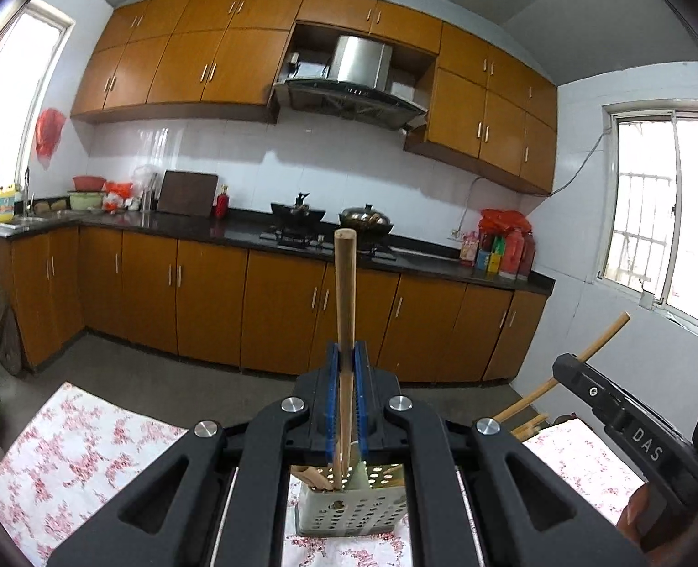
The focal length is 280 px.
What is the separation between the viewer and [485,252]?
6.179ft

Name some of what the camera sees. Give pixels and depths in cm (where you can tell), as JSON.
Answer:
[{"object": "pale perforated utensil holder", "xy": [352, 511], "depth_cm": 22.3}, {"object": "dark counter", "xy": [238, 231]}, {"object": "grey floor", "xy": [188, 370], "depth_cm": 133.4}, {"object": "wooden chopstick", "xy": [345, 297], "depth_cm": 10.3}, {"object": "floral tablecloth", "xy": [74, 452]}]

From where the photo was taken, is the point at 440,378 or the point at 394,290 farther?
the point at 440,378

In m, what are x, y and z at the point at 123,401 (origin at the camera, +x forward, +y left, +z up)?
(0.927, 1.064, -0.569)

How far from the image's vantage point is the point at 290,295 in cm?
134.9

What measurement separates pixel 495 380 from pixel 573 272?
0.98 m

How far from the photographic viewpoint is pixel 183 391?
1.17 metres

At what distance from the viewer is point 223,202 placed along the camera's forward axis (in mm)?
1619

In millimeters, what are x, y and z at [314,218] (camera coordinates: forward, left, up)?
(1474, 183, 345)

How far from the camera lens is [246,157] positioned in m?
1.63

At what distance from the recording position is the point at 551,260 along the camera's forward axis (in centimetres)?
162.3

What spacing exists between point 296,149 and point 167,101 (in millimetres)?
912

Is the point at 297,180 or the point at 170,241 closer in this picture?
the point at 170,241

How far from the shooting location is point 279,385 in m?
1.45

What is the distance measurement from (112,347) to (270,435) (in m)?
1.87

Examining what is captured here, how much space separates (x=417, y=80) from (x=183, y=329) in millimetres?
2202

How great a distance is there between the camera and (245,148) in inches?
63.44
